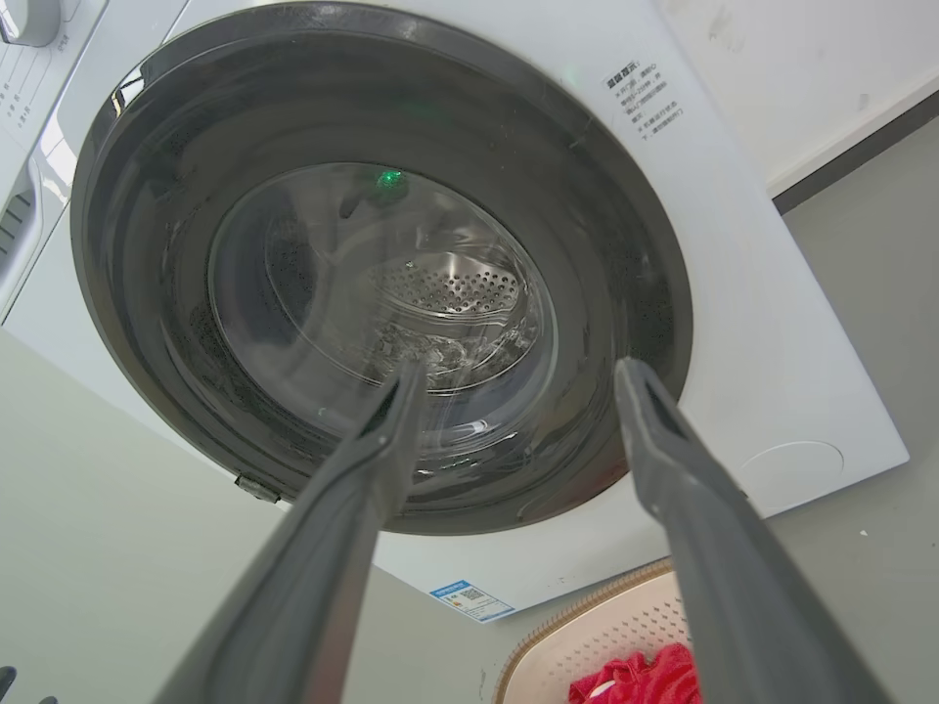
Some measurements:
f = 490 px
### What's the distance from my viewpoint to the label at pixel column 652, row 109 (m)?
0.312 metres

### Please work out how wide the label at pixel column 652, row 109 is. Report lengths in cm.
3.2 centimetres

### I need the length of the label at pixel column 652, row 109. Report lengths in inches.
1.8 inches

